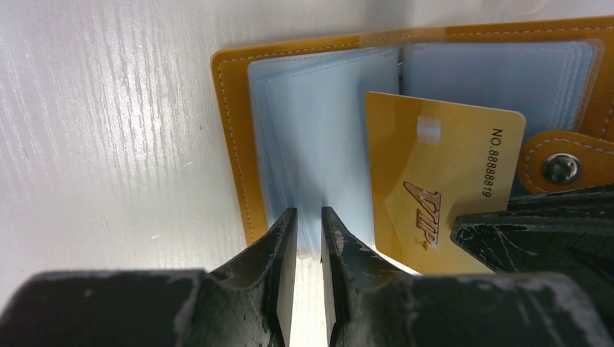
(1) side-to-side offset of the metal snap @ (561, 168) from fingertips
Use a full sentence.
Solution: The left/right gap between the gripper fingers and the metal snap @ (561, 168) measures 7.9 cm right.
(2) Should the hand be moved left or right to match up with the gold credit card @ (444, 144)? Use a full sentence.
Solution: To center on the gold credit card @ (444, 144), the arm must translate right.
